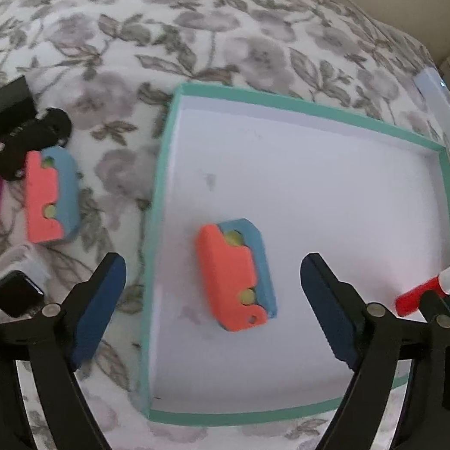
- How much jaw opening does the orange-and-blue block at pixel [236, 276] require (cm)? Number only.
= 4.1
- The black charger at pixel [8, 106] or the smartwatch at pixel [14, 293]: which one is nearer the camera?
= smartwatch
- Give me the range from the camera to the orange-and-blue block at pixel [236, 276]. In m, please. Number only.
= 0.149
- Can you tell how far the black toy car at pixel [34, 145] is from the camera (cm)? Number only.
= 16.5
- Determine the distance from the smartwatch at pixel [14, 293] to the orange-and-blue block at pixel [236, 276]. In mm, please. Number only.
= 137
